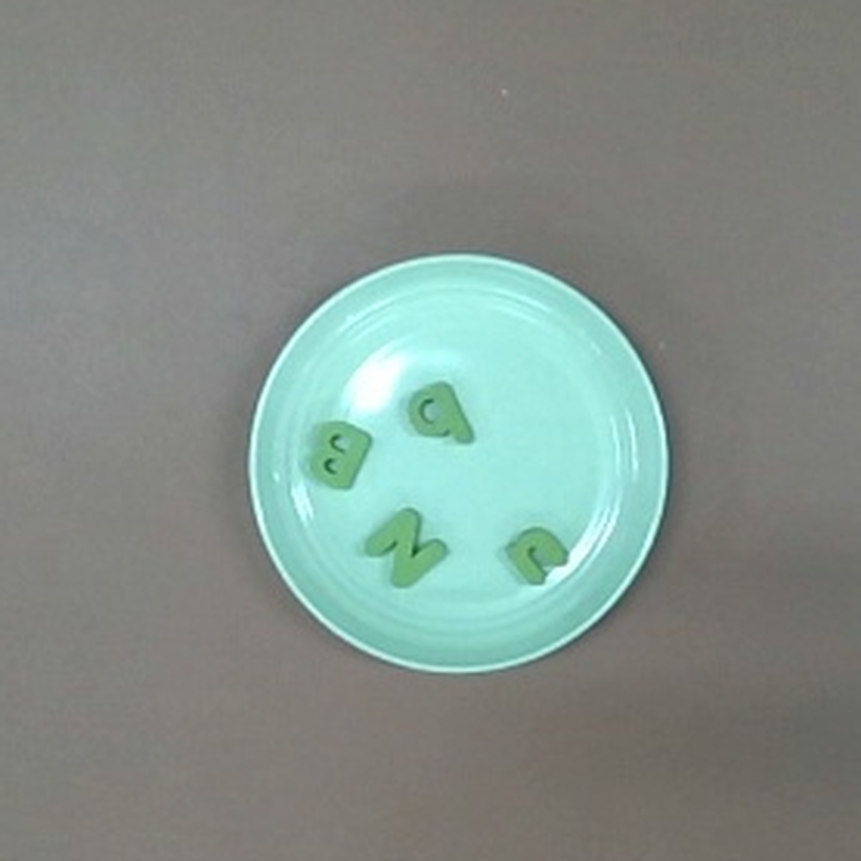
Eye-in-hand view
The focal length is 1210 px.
Question: What would you say the width of the green plate is in mm? Answer in JSON.
Answer: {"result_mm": 200}

Question: Distance of the green plate from the lens in mm? Answer in JSON.
Answer: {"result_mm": 594}

